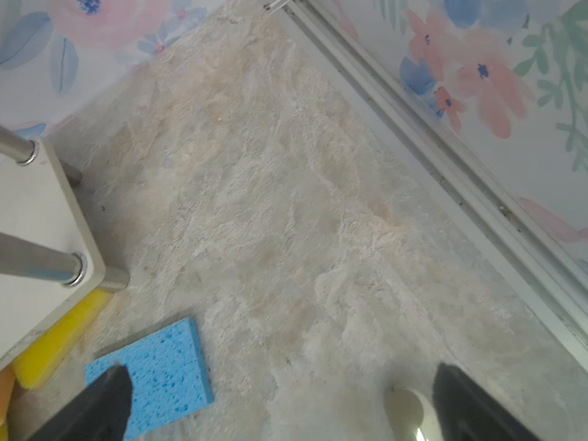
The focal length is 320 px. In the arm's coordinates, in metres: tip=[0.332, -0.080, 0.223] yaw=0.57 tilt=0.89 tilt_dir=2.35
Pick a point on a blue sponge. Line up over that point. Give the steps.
Blue sponge: at (164, 360)
Where the gripper would land: (339, 355)
Offset right in the picture: about -0.164 m
Offset up in the picture: about -0.003 m
Picture right, in the arm's axes = (cos(yaw), sin(yaw)) = (cos(0.57), sin(0.57)) = (0.842, 0.540)
Picture up, in the arm's axes = (-sin(yaw), cos(yaw)) = (-0.540, 0.842)
Move = offset right * picture right + offset up * picture up = -0.164 * (0.842, 0.540) + (-0.003) * (-0.540, 0.842) = (-0.136, -0.091) m
New position = tip + move = (0.332, -0.080) + (-0.136, -0.091) = (0.196, -0.171) m
Distance to move = sqrt((-0.136)^2 + (-0.091)^2) = 0.164 m
Lined up before moving (within 0.02 m)? 0.164 >= 0.02, so no
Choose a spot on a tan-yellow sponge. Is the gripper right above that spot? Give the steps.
Tan-yellow sponge: at (39, 361)
Where the gripper would land: (339, 355)
Offset right in the picture: about -0.308 m
Offset up in the picture: about -0.004 m
Picture right, in the arm's axes = (cos(yaw), sin(yaw)) = (cos(0.57), sin(0.57)) = (0.842, 0.540)
Picture up, in the arm's axes = (-sin(yaw), cos(yaw)) = (-0.540, 0.842)
Move = offset right * picture right + offset up * picture up = -0.308 * (0.842, 0.540) + (-0.004) * (-0.540, 0.842) = (-0.257, -0.170) m
New position = tip + move = (0.332, -0.080) + (-0.257, -0.170) = (0.075, -0.250) m
Distance to move = sqrt((-0.257)^2 + (-0.170)^2) = 0.308 m
Lined up (within 0.02 m)? 0.308 >= 0.02, so no
